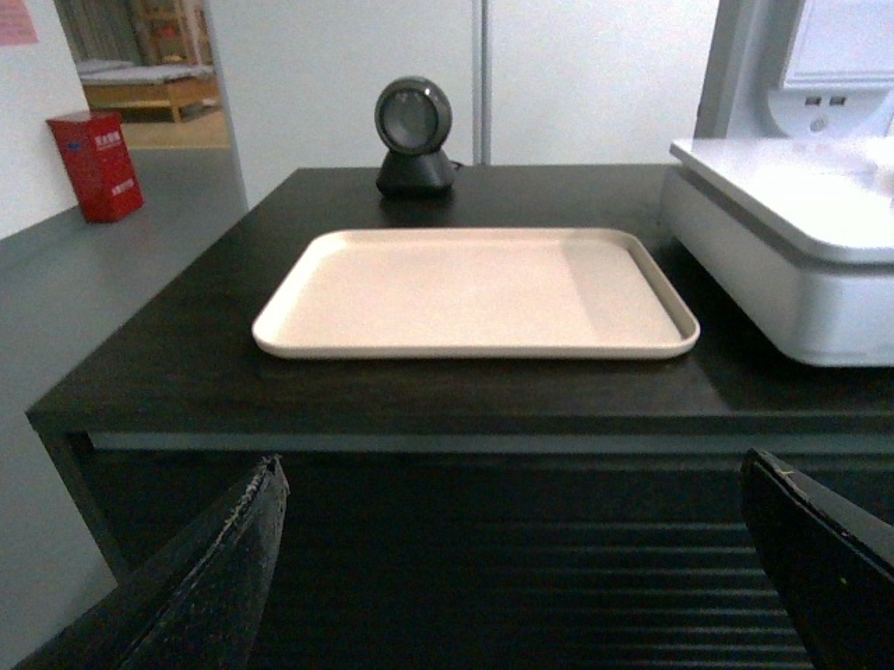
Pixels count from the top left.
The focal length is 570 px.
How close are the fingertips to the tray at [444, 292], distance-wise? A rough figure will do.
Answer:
Roughly 14 in.
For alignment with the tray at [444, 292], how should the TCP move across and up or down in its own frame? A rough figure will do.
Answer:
Left: 1 in / down: 5 in.
